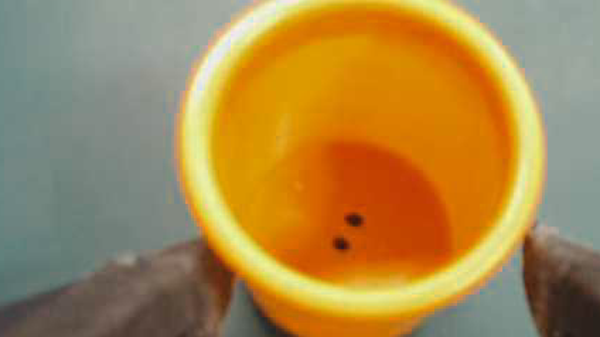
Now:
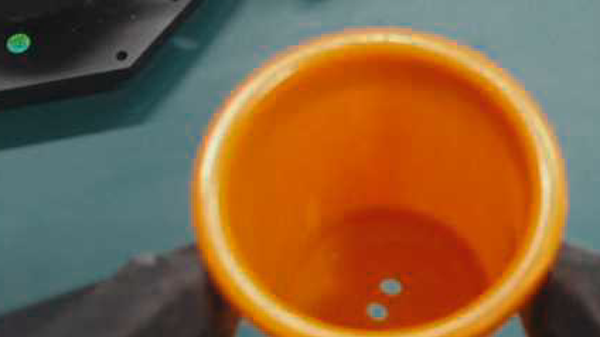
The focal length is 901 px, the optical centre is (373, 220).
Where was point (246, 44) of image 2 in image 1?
out of view
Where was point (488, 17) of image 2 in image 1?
out of view
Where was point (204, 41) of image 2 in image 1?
out of view
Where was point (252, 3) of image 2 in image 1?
out of view
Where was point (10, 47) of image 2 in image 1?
out of view
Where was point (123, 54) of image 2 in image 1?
out of view
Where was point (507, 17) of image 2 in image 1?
out of view
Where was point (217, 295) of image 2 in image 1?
on the gripper
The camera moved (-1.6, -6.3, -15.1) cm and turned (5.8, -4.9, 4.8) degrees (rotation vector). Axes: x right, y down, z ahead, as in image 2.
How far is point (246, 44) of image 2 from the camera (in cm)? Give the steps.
In image 1: out of view, so can't triangulate
Depth by eye ≈ 43.6 cm
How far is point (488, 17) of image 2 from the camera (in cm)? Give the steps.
In image 1: out of view, so can't triangulate
Depth by eye ≈ 43.8 cm
